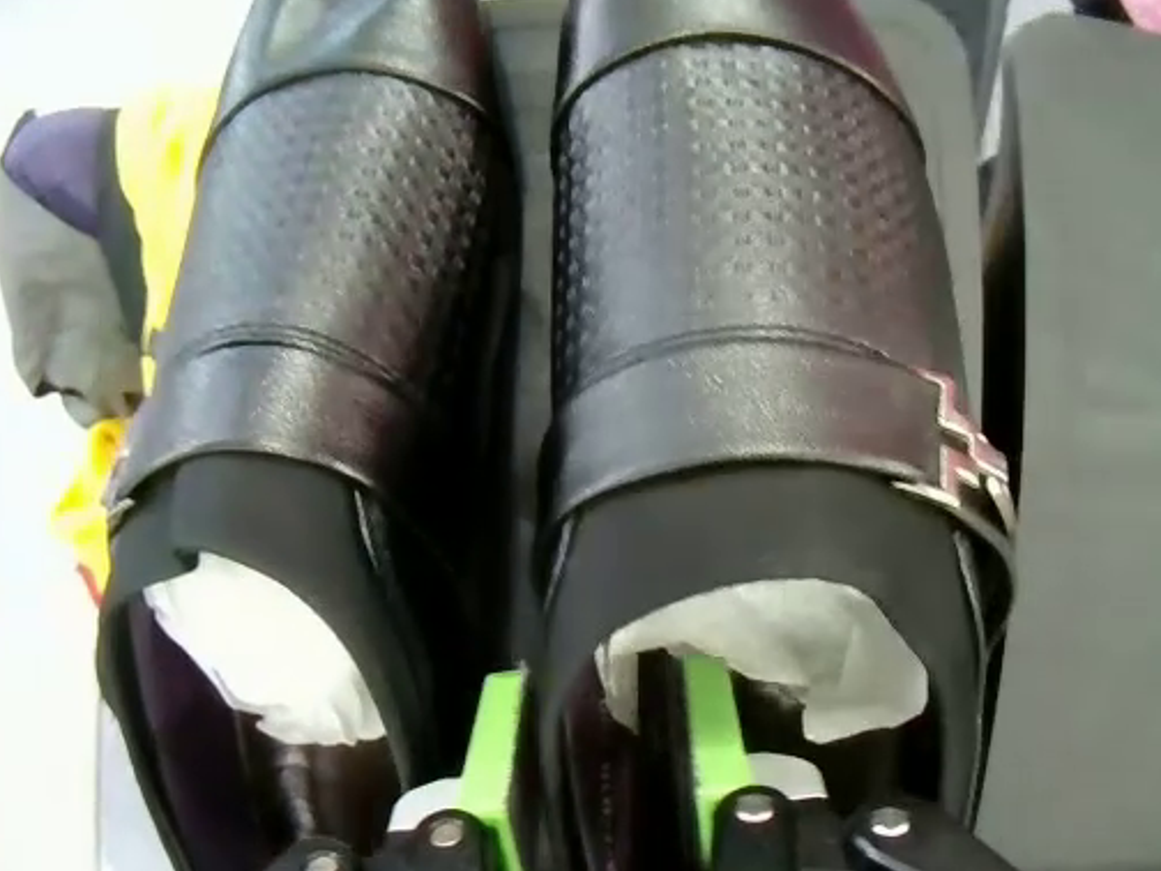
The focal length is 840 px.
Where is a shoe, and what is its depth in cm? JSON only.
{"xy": [775, 503], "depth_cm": 11.0}
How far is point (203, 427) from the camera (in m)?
0.126
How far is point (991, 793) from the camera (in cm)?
20.1
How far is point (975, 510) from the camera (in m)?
0.119
